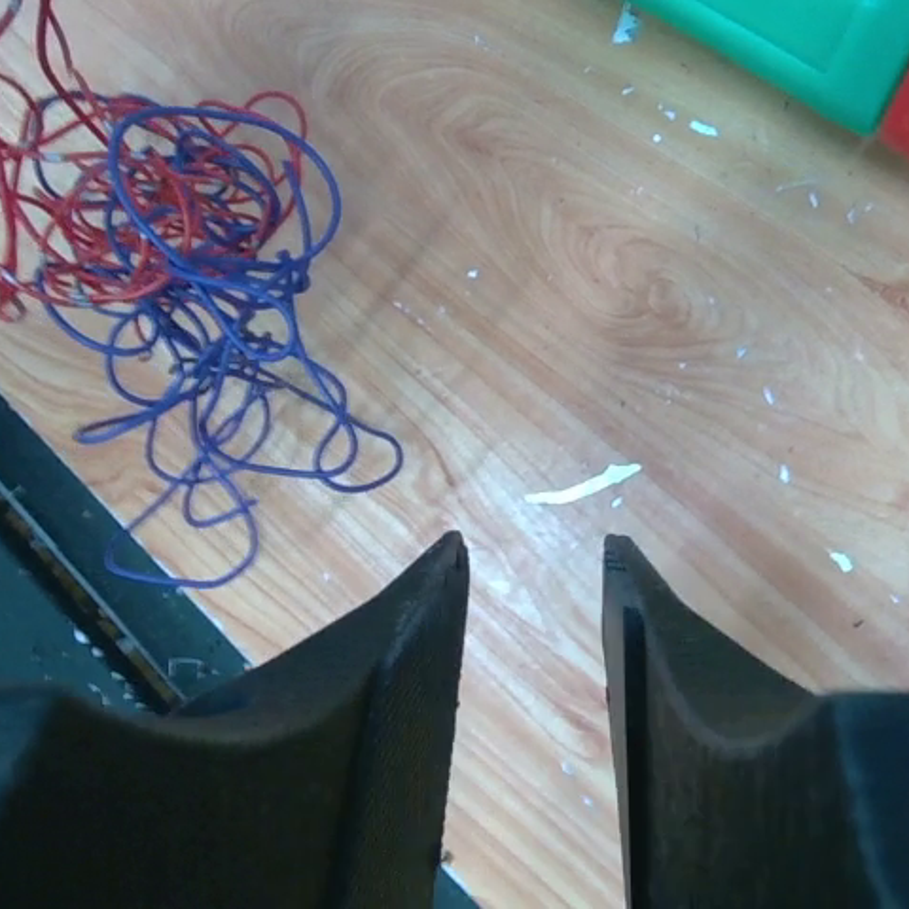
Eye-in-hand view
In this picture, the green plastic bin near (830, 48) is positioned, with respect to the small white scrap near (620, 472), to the right.
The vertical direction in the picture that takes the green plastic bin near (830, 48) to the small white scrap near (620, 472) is down.
